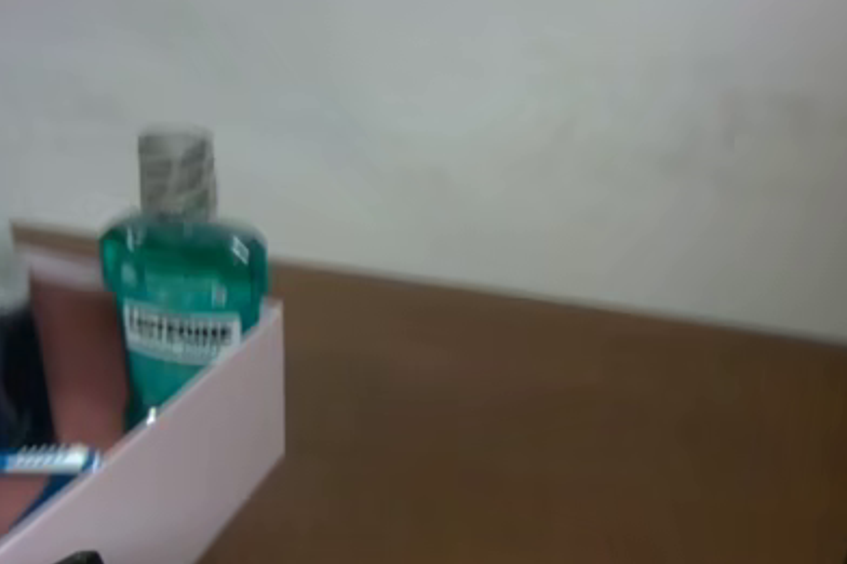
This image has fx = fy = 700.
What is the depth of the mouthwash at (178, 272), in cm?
33.1
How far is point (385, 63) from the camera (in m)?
0.559
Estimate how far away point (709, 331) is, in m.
0.599
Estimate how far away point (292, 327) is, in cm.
52.6
